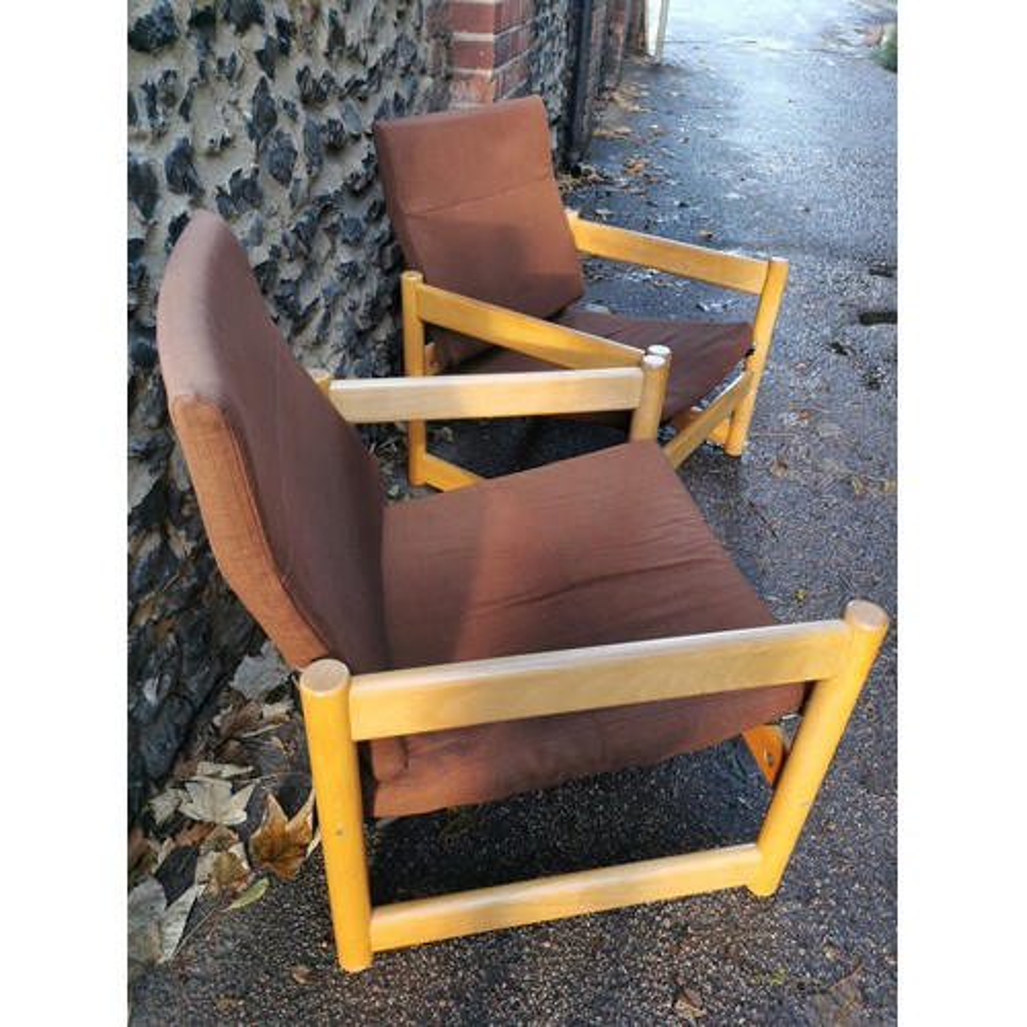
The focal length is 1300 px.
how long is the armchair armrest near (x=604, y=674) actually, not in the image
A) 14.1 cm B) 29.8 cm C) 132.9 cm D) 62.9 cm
D
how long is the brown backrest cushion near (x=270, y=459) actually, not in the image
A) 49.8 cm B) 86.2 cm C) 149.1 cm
A
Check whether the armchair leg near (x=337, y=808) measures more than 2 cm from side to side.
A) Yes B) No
A
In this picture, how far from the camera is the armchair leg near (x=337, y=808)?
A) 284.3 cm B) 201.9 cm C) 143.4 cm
C
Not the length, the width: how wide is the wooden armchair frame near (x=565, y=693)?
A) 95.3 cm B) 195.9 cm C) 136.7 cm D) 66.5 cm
D
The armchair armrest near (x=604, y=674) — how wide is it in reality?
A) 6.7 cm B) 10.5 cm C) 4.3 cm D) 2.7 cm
A
